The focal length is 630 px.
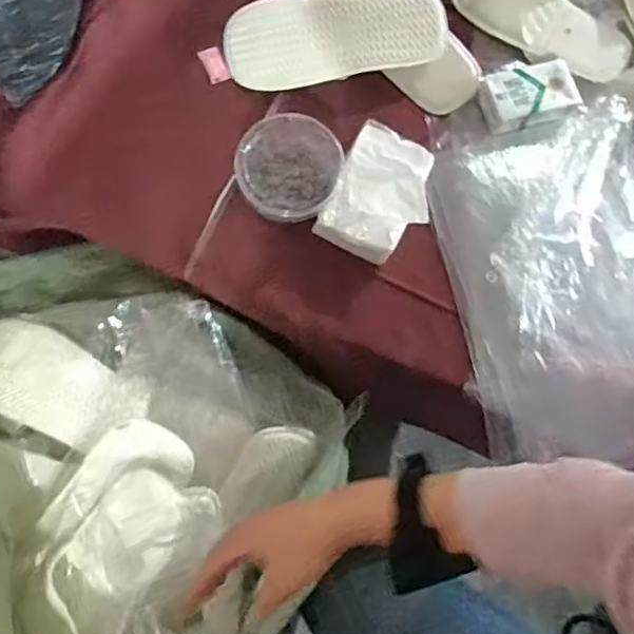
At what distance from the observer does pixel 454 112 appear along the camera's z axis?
0.726 m

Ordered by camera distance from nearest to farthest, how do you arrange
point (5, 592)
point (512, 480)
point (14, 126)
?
point (512, 480) < point (5, 592) < point (14, 126)

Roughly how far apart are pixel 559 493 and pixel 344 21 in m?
0.531

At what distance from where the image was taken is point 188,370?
67.3 centimetres

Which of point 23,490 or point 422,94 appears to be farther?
point 422,94

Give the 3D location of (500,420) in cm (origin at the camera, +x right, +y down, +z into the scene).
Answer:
(19.3, 10.0, 69.5)

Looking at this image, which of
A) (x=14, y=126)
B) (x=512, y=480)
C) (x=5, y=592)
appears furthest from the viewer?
(x=14, y=126)

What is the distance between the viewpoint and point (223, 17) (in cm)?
71.1

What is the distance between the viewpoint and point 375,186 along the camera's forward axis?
0.646m

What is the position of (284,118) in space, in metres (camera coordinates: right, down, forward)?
(-0.036, -0.216, 0.644)

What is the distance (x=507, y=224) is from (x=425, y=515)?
35.7cm

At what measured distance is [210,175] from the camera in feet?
2.462

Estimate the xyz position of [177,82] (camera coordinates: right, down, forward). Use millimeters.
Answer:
(-168, -283, 713)

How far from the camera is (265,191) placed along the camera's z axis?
682 mm

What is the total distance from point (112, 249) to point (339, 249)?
28.0 centimetres

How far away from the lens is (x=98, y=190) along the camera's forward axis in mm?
737

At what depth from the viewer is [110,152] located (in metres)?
0.727

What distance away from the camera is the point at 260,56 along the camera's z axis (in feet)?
2.302

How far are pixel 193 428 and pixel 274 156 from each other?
12.52 inches

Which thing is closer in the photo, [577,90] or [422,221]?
[422,221]

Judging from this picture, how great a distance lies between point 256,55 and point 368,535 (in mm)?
520

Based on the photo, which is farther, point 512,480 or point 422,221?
point 422,221

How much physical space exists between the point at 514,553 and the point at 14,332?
1.767 feet
